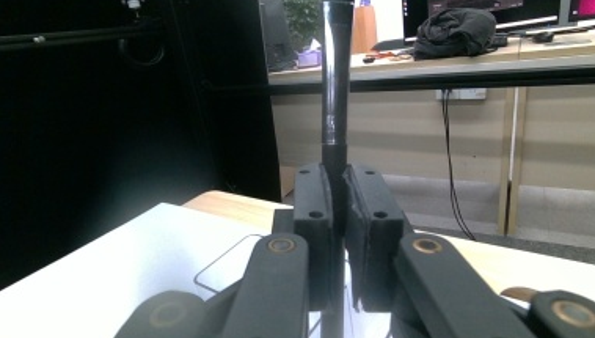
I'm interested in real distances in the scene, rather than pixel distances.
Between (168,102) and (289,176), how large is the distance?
28.49 inches

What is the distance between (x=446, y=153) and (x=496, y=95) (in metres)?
0.285

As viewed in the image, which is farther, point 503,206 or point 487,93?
point 503,206

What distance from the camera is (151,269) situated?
42.3 cm

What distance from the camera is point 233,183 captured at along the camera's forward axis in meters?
1.632

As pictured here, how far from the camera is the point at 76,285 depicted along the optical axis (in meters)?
0.420

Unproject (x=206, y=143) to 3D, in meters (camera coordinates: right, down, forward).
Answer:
(-0.407, -0.113, 1.540)

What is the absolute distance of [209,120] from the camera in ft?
4.990

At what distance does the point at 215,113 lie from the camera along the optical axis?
1.512m

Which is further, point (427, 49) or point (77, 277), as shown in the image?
point (427, 49)

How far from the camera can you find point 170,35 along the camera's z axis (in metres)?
1.417

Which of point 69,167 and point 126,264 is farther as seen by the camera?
point 69,167

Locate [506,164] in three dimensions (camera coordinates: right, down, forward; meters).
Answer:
(0.794, -0.018, 1.270)

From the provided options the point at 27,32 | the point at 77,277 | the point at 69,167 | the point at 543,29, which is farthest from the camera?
the point at 543,29

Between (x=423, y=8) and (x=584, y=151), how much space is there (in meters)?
0.877

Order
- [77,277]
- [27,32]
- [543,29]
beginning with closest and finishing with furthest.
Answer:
[77,277]
[27,32]
[543,29]

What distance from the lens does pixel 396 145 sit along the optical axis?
4.828 feet

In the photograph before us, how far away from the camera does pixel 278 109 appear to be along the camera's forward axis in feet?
5.691

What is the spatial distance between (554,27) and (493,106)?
440 millimetres

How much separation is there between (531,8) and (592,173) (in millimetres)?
677

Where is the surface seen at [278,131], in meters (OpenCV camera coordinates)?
(-0.097, -0.198, 1.798)

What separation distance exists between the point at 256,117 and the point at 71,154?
0.665 meters

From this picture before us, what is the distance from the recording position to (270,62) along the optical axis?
6.525ft
